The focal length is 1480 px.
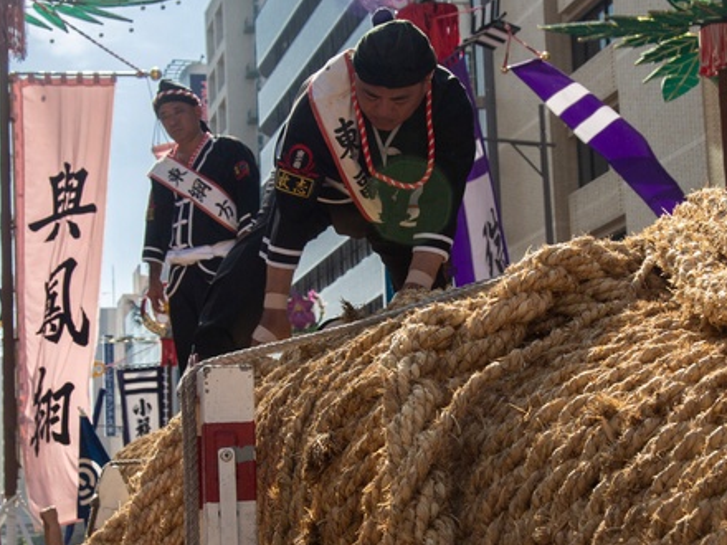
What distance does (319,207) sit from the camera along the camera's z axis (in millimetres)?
4182

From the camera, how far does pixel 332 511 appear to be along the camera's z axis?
2.55m

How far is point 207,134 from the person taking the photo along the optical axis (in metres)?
6.88

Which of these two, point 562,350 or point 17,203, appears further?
point 17,203

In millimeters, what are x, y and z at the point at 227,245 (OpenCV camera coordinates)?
(-566, -113, 6205)

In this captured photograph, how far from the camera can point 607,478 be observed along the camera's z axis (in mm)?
1950

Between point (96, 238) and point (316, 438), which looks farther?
point (96, 238)

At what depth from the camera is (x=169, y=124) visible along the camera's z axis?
685 centimetres

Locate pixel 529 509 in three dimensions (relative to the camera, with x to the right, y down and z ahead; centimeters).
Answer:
(23, 33, 206)

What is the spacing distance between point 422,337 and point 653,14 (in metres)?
10.1

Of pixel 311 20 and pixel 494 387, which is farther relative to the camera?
pixel 311 20

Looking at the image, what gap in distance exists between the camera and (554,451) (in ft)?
6.80

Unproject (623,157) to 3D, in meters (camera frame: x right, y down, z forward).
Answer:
(1.32, -0.58, 7.49)

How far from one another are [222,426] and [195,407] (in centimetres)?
14

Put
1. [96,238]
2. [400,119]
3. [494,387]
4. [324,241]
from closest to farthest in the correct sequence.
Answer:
1. [494,387]
2. [400,119]
3. [96,238]
4. [324,241]

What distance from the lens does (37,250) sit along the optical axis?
14.4 meters

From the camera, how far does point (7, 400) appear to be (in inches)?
668

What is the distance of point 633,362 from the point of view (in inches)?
83.8

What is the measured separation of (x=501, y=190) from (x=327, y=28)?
14334mm

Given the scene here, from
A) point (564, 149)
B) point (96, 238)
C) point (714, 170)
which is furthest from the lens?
point (564, 149)

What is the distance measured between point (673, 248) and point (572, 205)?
2241 centimetres

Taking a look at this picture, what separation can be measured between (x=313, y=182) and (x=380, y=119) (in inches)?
10.0

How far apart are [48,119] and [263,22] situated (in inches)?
1456
